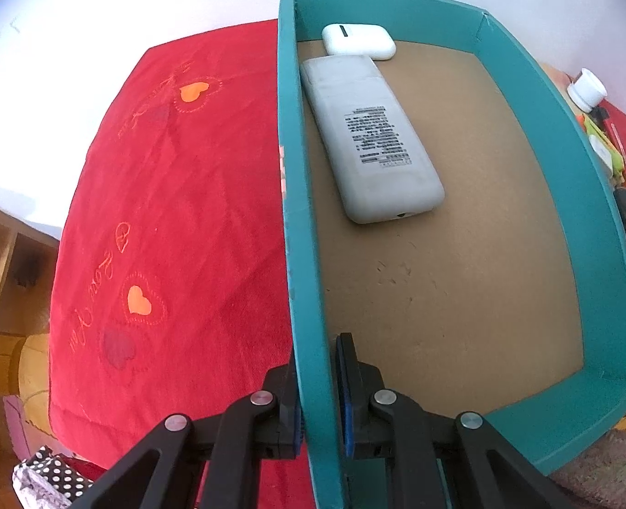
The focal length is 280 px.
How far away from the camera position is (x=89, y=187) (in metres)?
0.17

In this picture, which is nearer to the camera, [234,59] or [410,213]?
[410,213]

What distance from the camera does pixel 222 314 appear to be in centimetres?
13.7

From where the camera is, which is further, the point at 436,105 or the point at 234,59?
the point at 234,59

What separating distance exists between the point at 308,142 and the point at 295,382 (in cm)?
13.4

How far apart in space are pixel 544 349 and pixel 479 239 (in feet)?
0.27

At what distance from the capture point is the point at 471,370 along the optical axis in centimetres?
12.2

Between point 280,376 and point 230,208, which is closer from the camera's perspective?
point 280,376

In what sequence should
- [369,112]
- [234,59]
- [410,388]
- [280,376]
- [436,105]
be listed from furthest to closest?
[234,59]
[436,105]
[369,112]
[410,388]
[280,376]

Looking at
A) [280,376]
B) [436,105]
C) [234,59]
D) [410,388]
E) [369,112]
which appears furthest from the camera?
[234,59]

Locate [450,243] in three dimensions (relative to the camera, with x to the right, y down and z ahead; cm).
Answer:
(7.5, -0.7, 14.1)

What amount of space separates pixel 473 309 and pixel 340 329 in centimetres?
7.2

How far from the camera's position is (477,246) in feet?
0.46

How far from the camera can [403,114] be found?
14.8cm

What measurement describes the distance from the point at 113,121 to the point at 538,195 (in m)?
0.35

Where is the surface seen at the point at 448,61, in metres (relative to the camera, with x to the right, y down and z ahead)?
(0.119, -0.175, 0.187)

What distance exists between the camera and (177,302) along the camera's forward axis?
14.0cm

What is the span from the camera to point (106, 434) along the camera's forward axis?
0.385ft

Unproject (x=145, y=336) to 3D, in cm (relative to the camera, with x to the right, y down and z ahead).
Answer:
(-9.5, 4.5, 13.5)

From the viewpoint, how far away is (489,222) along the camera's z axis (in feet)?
0.47

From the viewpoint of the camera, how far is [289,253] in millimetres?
87

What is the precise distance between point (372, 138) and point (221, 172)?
0.09 metres

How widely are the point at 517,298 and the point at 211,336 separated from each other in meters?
0.17
